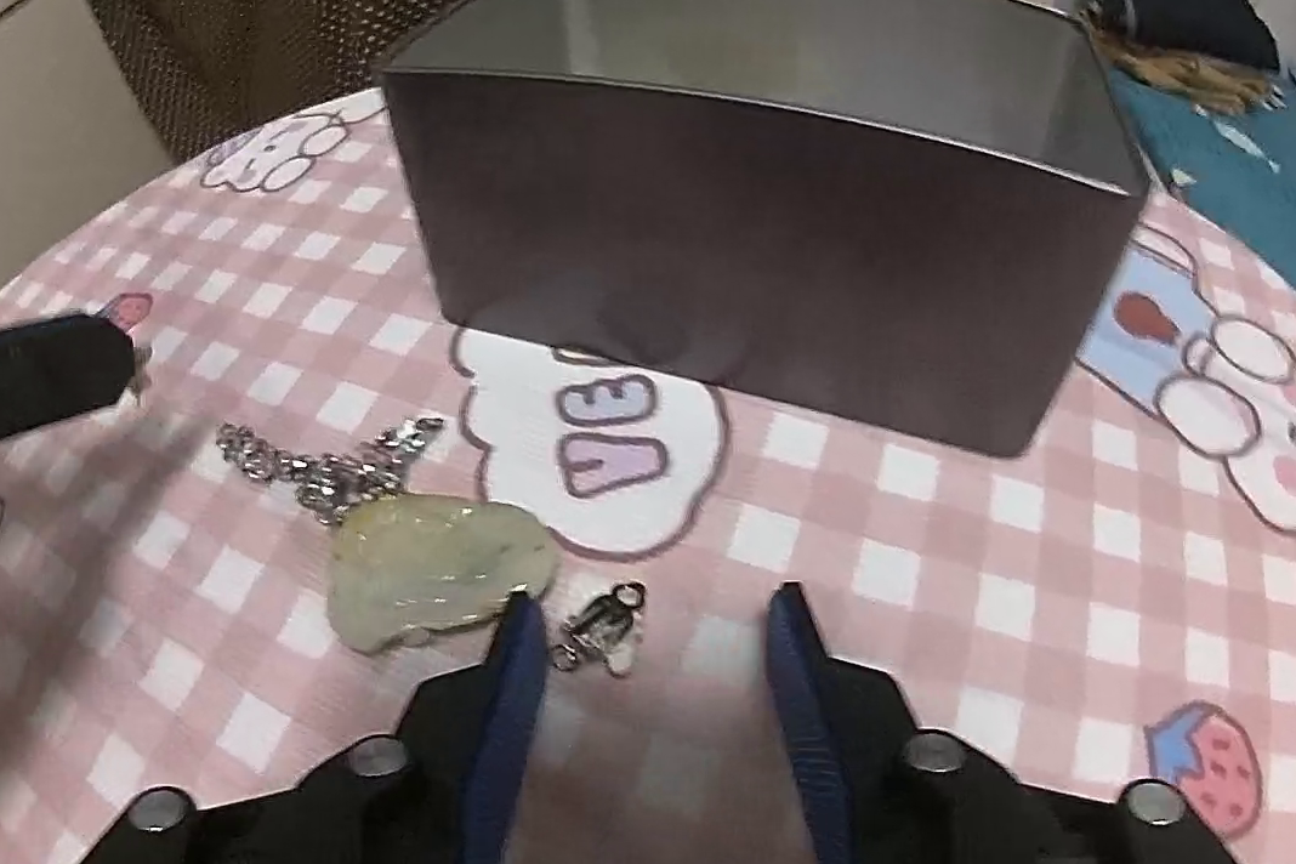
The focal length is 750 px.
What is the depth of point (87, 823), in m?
0.101
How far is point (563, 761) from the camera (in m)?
0.114
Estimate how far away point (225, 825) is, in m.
0.066
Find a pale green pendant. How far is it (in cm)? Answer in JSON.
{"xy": [444, 573], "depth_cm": 13.1}
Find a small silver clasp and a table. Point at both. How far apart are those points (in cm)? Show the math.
Small silver clasp: at (602, 629), depth ≈ 12.8 cm
Table: at (1028, 601), depth ≈ 12.7 cm
Offset across the image ≈ 8.0 cm
Depth offset = 12.8 − 12.7 = 0.1 cm
Total distance = √(offset across the image² + depth offset²) = √(8.0² + 0.1²) = 8.0 cm
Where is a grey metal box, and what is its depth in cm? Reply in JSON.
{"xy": [760, 262], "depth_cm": 13.2}
